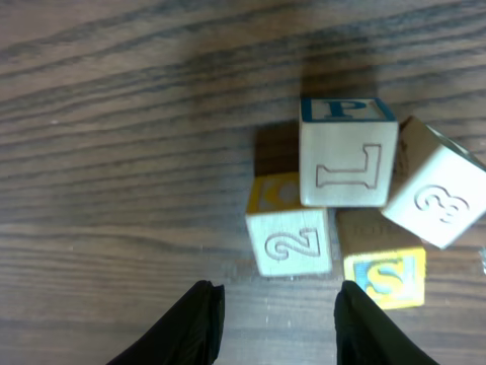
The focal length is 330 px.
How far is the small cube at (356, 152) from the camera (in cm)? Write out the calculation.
True span ≈ 2.9 cm
Opposite edges: (301, 152), (394, 152)
Span in pixels = 394 - 301 = 93 px
Distance = focal length × true span / span in pixels = 330 × 2.9 / 93 = 10.3 cm
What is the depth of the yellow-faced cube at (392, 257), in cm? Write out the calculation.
True span ≈ 2.9 cm
Opposite edges: (344, 263), (424, 254)
Span in pixels = √((424 - 344)² + (263 - 254)²) = 81 px
Distance = focal length × true span / span in pixels = 330 × 2.9 / 81 = 11.8 cm
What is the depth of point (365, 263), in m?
0.124
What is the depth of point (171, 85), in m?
0.128
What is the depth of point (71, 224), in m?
0.166
